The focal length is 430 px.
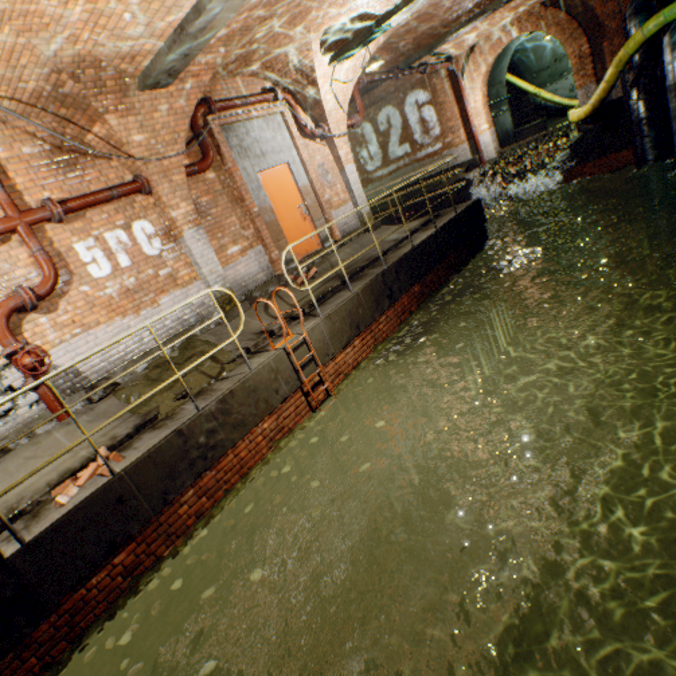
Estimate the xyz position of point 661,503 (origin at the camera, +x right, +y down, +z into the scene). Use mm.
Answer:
(5806, 2983, 7728)

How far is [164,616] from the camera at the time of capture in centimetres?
500

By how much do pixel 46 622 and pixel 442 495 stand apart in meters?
7.00

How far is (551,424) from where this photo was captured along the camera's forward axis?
1028 centimetres

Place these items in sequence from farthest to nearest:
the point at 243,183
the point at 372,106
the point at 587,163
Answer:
the point at 372,106 → the point at 587,163 → the point at 243,183

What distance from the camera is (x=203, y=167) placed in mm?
8432

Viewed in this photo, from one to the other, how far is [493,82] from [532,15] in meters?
4.92

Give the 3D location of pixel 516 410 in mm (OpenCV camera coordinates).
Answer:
(4487, 1848, 10851)

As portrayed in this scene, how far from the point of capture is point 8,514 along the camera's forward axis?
4718mm

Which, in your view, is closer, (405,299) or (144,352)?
(144,352)

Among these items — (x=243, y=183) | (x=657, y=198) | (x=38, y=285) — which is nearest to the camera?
(x=38, y=285)

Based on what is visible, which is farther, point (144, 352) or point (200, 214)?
point (200, 214)

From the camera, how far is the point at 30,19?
4.81 metres

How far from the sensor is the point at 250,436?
6.16 meters

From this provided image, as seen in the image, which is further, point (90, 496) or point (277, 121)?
point (277, 121)

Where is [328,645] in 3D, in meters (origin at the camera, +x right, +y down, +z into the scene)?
(-0.15, 4.85, 6.56)

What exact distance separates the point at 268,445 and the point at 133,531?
212cm

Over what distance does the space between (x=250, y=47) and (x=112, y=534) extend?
857 cm

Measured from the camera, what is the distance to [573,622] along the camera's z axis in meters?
6.40

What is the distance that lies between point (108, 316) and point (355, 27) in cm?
755

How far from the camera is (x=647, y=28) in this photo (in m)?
11.7

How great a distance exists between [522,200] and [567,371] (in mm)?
7627

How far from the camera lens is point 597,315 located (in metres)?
14.2
